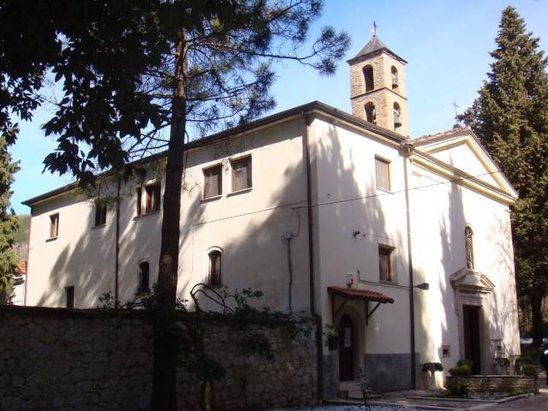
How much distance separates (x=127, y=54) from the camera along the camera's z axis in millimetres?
6266

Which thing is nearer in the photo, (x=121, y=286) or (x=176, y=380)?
(x=176, y=380)

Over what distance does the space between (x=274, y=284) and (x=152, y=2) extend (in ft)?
37.6

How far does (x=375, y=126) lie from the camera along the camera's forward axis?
18359 millimetres

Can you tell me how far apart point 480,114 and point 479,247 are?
34.8ft

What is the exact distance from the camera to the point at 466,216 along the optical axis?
2258 cm

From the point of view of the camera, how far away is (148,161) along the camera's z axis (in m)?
12.4

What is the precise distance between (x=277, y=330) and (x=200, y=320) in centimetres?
303

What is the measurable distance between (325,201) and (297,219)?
893 mm

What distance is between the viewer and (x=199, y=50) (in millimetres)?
12023

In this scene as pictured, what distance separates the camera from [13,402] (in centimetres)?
936

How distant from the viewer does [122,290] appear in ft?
70.7

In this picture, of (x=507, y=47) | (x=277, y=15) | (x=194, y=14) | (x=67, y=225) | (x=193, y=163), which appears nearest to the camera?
(x=194, y=14)

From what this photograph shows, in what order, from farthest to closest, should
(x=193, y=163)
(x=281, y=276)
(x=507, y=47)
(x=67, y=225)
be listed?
(x=507, y=47)
(x=67, y=225)
(x=193, y=163)
(x=281, y=276)

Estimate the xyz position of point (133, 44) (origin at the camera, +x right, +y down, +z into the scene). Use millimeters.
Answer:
(-1445, -1656, 6293)

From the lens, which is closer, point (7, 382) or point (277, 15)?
point (7, 382)

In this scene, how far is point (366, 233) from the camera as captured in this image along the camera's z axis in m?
17.5

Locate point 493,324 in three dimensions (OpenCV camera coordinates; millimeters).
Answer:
(8248, 4454, 23031)

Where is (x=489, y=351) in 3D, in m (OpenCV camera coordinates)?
(7.79, 5.28, 22.19)

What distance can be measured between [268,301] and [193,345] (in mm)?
5786

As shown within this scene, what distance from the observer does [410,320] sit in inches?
719

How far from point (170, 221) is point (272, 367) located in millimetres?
4776

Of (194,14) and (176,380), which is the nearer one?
(194,14)
